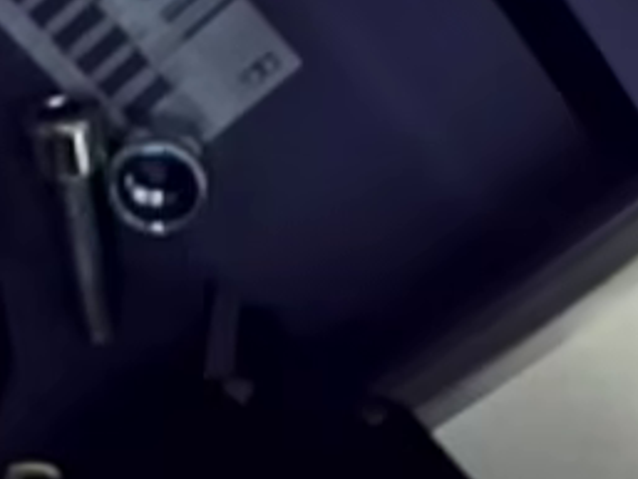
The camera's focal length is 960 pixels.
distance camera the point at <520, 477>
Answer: roughly 8.5 in
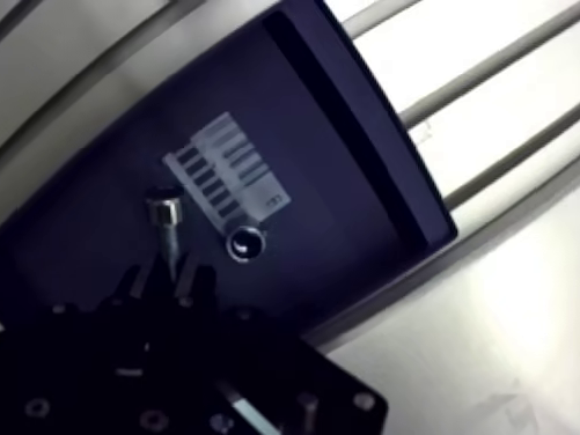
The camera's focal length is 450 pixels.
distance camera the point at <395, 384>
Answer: roughly 9.6 in
